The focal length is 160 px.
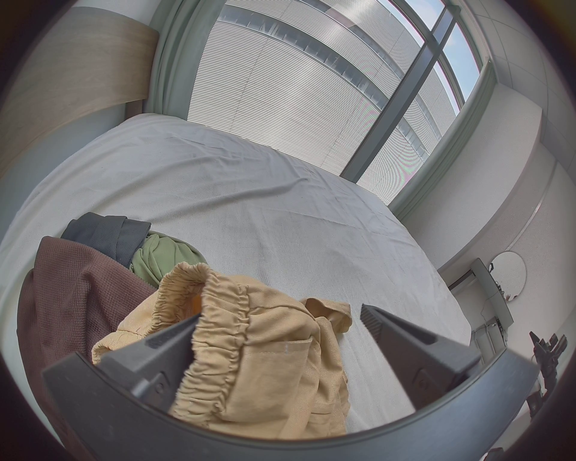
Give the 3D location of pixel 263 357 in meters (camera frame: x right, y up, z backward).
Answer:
(-0.014, -0.071, -0.072)

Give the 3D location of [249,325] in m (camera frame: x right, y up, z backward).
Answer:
(-0.021, -0.052, -0.076)

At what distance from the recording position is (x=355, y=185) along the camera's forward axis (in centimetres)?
124.0

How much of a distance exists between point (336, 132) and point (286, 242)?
45.38 inches

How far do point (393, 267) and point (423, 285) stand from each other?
22.8 cm

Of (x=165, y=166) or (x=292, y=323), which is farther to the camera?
(x=165, y=166)

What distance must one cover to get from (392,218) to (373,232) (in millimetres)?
628

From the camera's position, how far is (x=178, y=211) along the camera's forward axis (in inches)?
10.41

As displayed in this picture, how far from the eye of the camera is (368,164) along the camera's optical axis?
1208mm

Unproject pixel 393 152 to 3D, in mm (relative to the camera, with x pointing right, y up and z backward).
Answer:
(984, 730, -1188)

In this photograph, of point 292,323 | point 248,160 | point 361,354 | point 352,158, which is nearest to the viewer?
point 292,323

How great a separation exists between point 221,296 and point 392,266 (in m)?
0.61

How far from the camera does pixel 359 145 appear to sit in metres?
1.20

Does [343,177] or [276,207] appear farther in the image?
[343,177]

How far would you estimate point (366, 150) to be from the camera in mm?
1164

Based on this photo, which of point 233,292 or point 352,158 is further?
point 352,158

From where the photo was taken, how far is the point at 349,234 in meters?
0.52

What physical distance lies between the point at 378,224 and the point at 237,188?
73.1 centimetres

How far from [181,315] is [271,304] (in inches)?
2.79

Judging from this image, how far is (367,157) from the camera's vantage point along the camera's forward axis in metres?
1.16

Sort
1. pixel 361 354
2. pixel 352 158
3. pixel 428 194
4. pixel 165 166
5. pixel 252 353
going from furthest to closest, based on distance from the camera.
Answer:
pixel 428 194 > pixel 352 158 > pixel 165 166 > pixel 361 354 > pixel 252 353

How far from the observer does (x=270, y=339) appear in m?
0.08

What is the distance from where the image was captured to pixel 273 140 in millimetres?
1009
